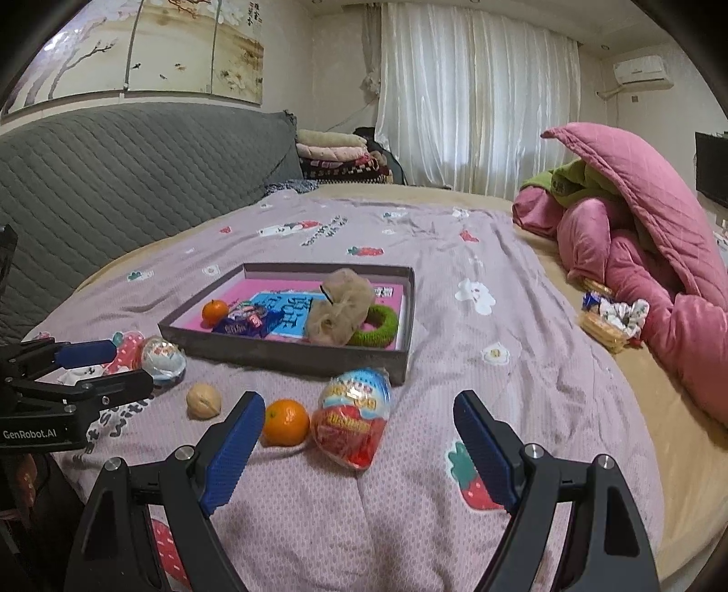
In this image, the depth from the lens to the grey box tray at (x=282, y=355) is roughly 26.0 cm.
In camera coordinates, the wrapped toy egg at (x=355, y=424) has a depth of 17.3 cm.
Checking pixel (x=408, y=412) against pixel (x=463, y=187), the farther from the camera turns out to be pixel (x=463, y=187).
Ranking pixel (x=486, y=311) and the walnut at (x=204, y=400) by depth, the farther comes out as pixel (x=486, y=311).
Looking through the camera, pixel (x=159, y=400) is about 22.5 cm away.
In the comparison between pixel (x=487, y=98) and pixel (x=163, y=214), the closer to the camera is pixel (x=163, y=214).
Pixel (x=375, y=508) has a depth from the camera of 15.3 cm.
